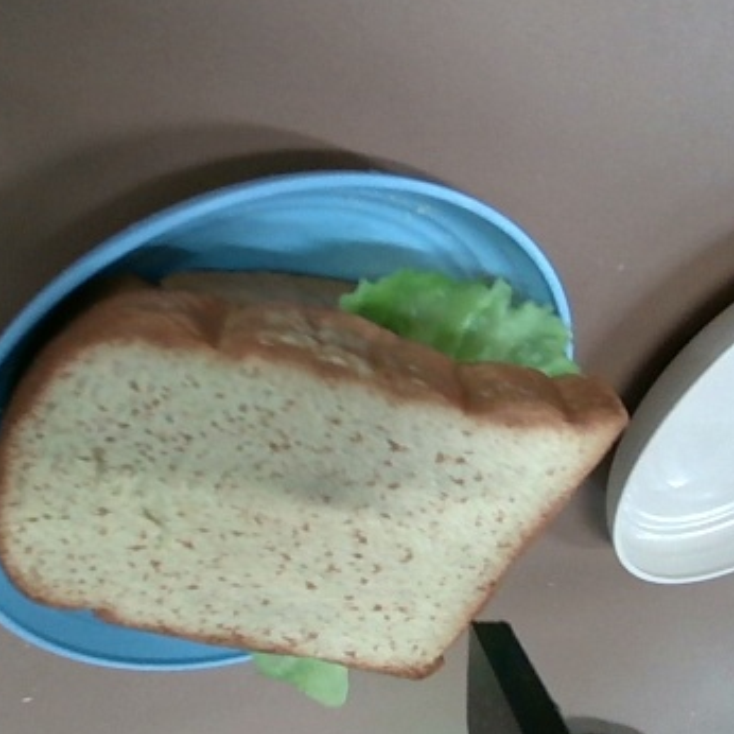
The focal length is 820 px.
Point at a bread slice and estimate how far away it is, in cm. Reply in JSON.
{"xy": [281, 478], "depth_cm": 21.1}
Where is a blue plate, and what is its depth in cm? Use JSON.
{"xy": [319, 223], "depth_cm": 22.2}
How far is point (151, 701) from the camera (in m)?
0.36
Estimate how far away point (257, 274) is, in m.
0.23
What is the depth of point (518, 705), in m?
0.12
